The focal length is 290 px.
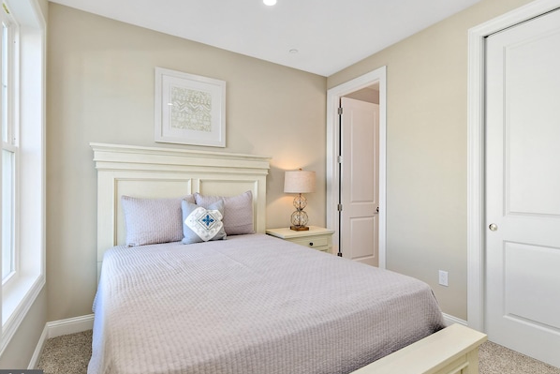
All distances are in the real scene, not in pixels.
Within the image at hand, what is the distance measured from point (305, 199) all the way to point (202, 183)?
4.29 feet

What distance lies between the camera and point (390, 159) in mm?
2958

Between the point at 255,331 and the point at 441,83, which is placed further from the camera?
the point at 441,83

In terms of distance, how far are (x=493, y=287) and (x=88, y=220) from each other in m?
3.17

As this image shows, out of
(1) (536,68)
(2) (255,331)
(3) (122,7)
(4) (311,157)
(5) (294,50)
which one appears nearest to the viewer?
(2) (255,331)

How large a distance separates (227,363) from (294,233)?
217 cm

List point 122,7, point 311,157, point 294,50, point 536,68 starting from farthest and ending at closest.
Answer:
point 311,157
point 294,50
point 122,7
point 536,68

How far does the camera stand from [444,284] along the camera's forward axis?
97.5 inches

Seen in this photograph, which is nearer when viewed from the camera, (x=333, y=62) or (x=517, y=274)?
(x=517, y=274)

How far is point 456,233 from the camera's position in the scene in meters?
2.40

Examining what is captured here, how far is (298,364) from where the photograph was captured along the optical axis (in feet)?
3.10

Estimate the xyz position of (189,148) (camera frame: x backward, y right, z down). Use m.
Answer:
(-2.85, -0.87, -0.37)

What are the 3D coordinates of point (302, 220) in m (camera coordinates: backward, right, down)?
(-3.43, 0.26, 0.39)

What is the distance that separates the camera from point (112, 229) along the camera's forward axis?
236cm

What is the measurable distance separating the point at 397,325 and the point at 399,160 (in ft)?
6.45

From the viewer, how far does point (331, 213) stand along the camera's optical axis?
3682 mm

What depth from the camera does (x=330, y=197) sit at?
12.2 feet

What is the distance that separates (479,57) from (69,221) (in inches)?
134

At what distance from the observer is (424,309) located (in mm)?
1331

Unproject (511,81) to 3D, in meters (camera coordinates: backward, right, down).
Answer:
(-2.11, 1.64, -0.75)

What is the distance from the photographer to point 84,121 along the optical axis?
237 cm

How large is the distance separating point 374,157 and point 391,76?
48.3 inches
